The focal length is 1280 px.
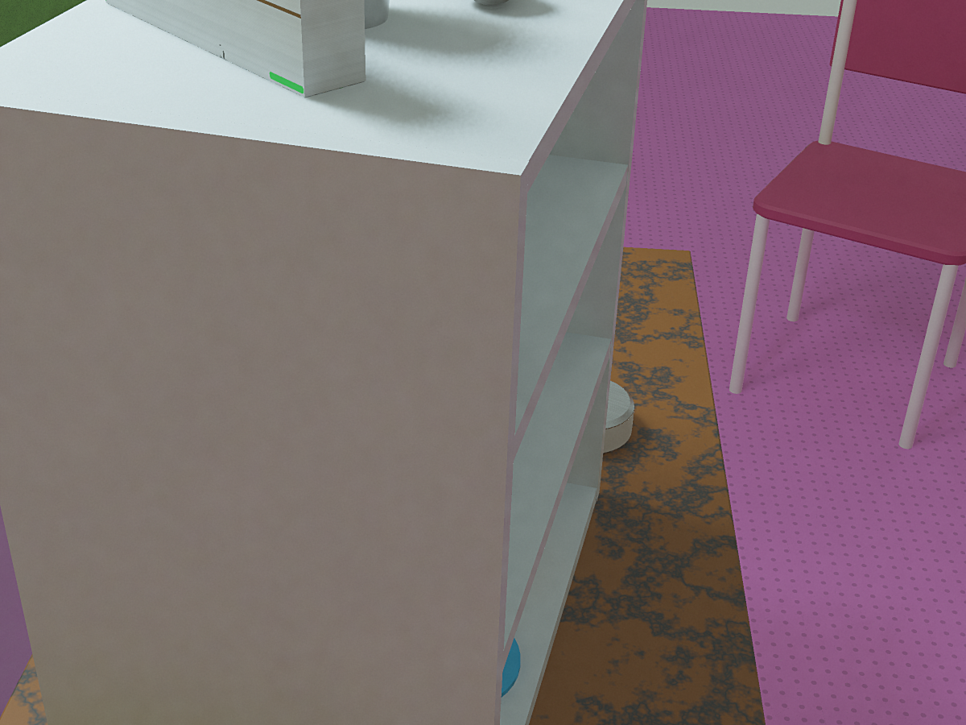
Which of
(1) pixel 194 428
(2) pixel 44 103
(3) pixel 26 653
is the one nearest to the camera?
(2) pixel 44 103

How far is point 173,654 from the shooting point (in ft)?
2.452

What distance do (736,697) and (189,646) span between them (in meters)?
0.386

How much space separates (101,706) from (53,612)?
7.6 cm

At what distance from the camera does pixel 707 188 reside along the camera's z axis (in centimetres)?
377.4

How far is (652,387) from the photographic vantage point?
48.32 inches

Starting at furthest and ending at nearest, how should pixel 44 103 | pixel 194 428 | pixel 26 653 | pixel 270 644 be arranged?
pixel 26 653 → pixel 270 644 → pixel 194 428 → pixel 44 103

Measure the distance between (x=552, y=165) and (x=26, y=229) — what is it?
0.404m

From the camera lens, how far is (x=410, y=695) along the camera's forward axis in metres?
0.714

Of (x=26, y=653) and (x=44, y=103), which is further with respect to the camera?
(x=26, y=653)

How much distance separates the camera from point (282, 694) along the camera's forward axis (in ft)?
2.431

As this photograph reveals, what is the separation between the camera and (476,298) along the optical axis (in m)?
0.570

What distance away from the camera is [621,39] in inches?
34.10

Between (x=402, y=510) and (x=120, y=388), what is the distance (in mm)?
157

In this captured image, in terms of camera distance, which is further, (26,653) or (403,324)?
(26,653)

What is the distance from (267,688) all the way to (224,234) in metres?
0.291

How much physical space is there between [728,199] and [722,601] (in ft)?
9.389

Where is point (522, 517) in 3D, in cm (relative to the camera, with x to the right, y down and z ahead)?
(2.4, 9.7, 80.1)

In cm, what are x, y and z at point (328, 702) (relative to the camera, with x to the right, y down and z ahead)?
(-8.9, 19.5, 73.4)

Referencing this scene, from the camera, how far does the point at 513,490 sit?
0.824 m

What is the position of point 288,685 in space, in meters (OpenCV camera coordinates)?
(-0.112, 0.186, 0.736)

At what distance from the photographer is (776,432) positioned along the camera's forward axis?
8.910ft
